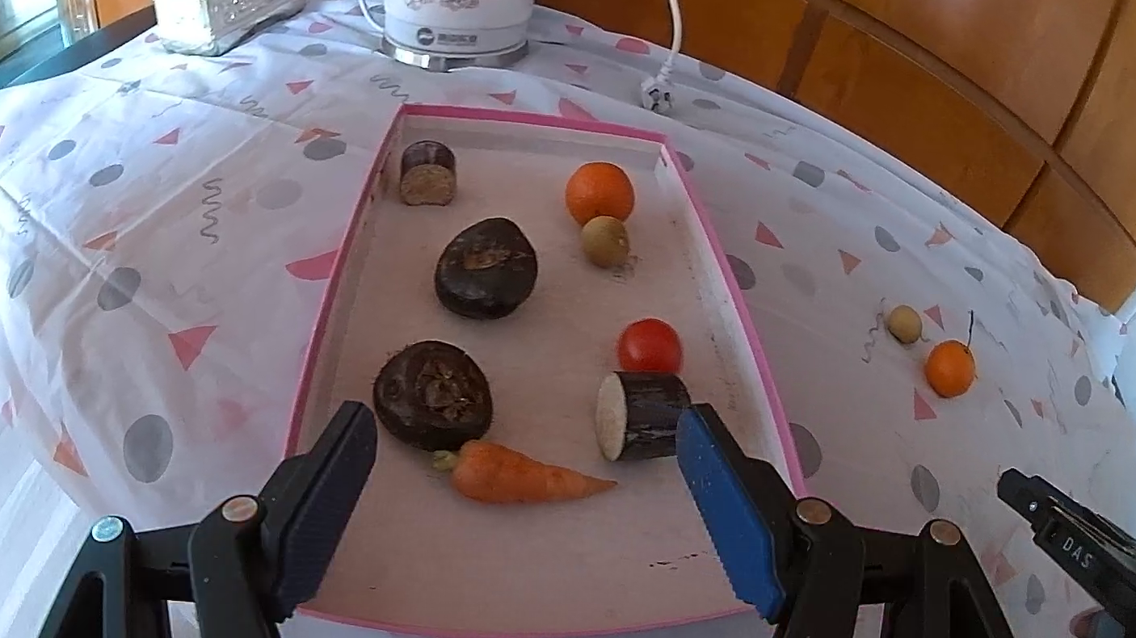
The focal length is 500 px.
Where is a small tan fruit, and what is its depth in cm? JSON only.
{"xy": [604, 241], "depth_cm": 25.4}
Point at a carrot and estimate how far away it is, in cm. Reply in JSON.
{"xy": [522, 472], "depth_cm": 16.3}
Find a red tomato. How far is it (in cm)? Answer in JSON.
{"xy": [649, 345], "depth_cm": 20.9}
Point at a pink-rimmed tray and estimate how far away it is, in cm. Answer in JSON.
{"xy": [344, 270], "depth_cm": 21.3}
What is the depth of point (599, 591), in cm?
15.0
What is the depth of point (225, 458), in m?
0.162
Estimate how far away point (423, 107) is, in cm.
31.6
